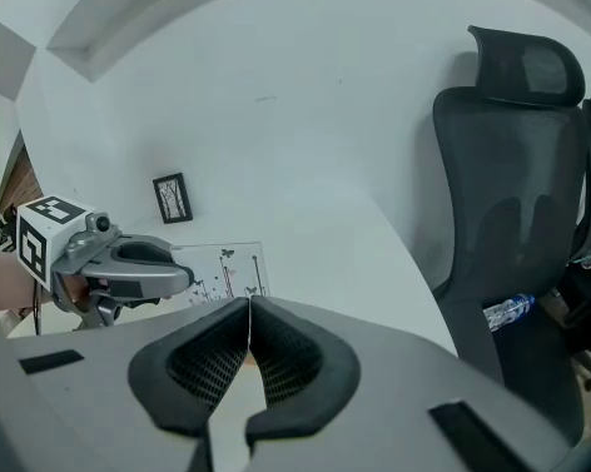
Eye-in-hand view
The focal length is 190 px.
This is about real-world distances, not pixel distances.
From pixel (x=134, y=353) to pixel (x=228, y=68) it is 20.3 inches.
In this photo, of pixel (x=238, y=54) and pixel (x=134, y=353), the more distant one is pixel (x=238, y=54).
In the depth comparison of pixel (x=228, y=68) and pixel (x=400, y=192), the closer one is pixel (x=228, y=68).
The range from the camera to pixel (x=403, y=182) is 18.1 inches.
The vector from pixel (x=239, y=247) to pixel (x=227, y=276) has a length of 1.3 inches.
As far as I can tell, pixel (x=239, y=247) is 6.1 inches from the camera.
